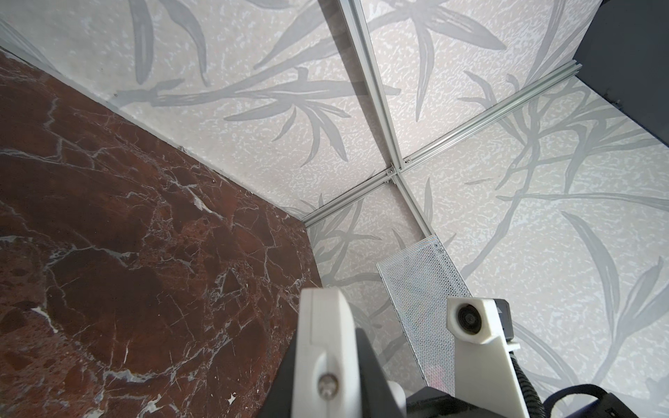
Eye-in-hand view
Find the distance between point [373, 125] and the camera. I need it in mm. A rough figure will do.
About 635 millimeters

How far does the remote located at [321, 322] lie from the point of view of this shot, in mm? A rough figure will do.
About 67 millimeters

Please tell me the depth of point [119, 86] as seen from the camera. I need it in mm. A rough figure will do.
About 368 millimeters

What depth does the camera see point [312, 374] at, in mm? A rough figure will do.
About 60 millimeters

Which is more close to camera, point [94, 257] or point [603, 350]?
Point [94, 257]

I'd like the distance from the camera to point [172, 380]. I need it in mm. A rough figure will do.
About 268 millimeters

